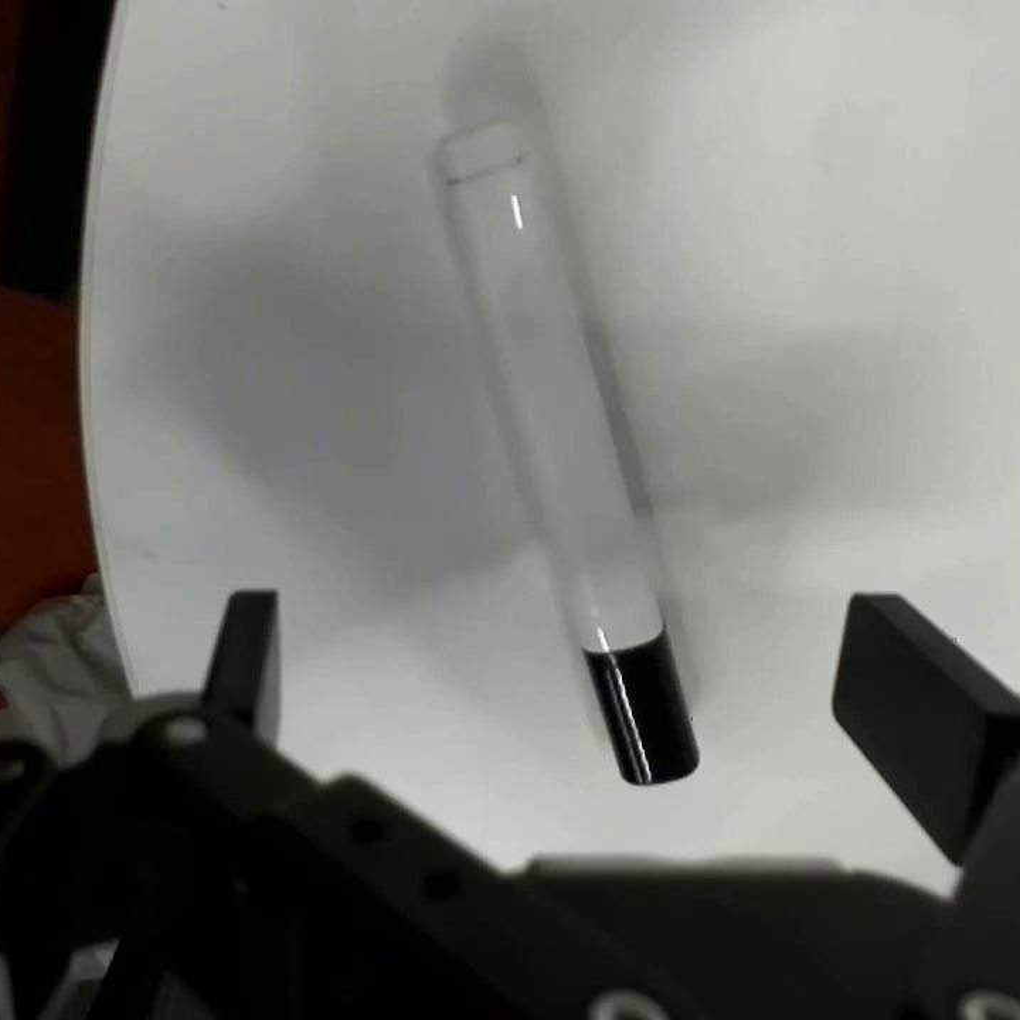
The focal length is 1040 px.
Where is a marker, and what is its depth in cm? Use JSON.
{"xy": [539, 363], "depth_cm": 19.6}
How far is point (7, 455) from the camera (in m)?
1.04
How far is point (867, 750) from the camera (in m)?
0.15
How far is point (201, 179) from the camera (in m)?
0.20
